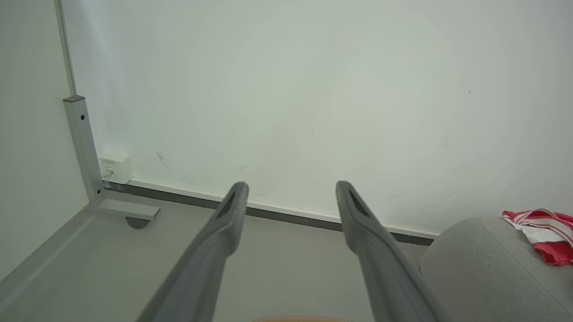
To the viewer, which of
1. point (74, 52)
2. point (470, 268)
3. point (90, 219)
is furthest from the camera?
point (90, 219)

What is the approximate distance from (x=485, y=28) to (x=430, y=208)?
0.586 metres

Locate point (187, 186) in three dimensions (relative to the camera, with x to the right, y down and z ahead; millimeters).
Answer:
(-354, 59, 776)

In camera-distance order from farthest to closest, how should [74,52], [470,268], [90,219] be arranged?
[90,219] > [74,52] > [470,268]

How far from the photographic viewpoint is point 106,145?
0.701 metres

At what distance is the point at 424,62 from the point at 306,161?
0.429m

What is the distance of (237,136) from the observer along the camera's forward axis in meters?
0.683

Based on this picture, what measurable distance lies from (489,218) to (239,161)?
2.376 feet

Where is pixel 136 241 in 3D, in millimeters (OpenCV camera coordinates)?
(-445, 213, 636)

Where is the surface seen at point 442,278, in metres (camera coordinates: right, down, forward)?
(0.412, 0.287, 0.560)

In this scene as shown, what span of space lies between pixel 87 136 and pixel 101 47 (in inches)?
9.79

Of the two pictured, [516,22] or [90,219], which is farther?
[90,219]

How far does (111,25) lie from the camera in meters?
0.538

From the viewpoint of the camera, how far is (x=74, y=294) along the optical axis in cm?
48.0

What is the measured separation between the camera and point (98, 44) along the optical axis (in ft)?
1.834

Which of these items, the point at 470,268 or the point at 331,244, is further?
the point at 331,244

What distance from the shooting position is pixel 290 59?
577 millimetres

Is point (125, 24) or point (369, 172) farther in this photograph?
point (369, 172)

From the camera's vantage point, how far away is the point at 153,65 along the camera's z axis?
58.5 cm

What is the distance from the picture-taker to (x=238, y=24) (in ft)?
1.766

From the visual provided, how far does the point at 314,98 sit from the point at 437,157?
45.5 centimetres

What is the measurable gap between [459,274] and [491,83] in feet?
1.751

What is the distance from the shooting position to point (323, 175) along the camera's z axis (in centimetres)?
75.1
